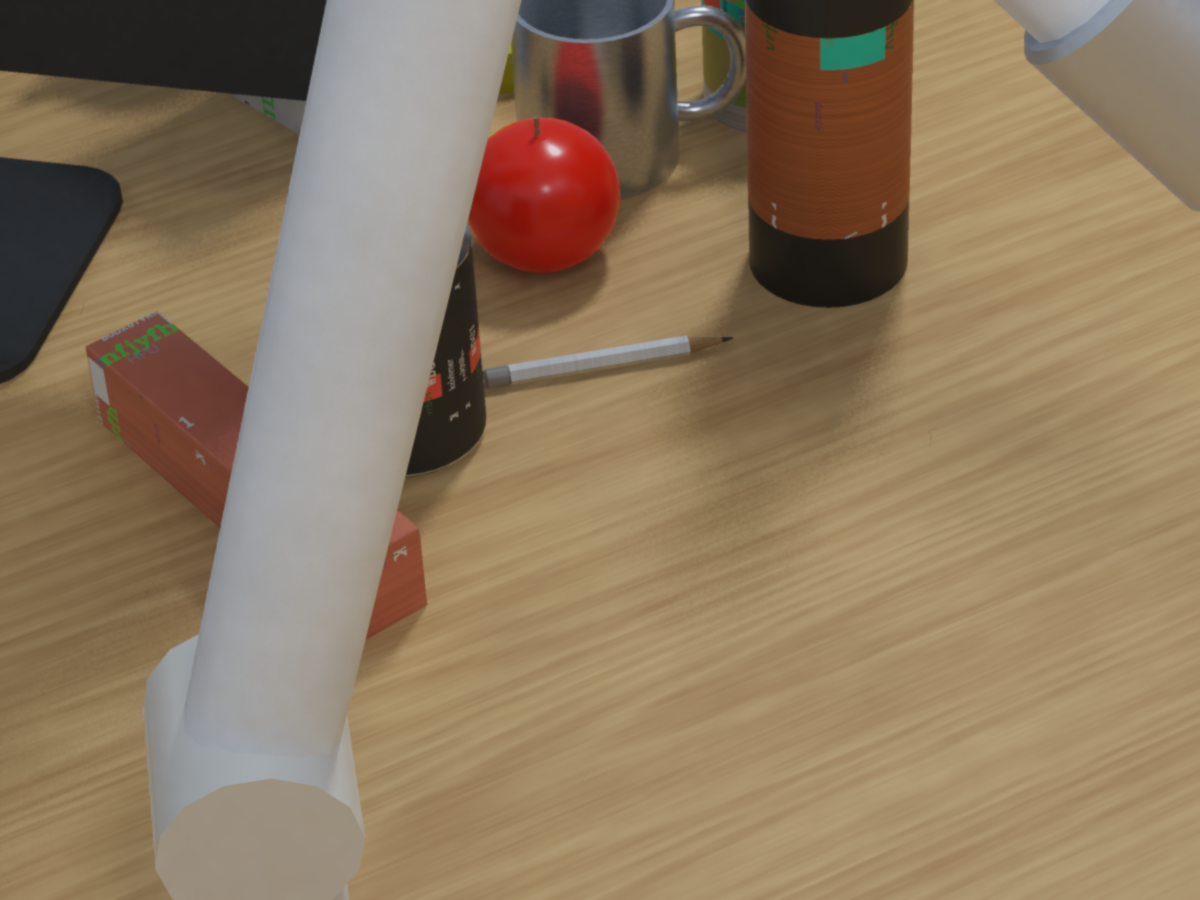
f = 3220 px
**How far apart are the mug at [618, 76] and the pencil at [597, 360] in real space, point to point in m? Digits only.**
0.15

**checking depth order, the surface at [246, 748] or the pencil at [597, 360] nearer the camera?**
surface at [246, 748]

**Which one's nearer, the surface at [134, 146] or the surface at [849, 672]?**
surface at [849, 672]

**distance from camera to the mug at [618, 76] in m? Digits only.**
1.54

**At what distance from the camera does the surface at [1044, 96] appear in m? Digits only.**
1.64

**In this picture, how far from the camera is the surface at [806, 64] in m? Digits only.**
1.43

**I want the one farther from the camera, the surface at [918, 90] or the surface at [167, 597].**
surface at [918, 90]

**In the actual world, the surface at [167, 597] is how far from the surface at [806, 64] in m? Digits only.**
0.37

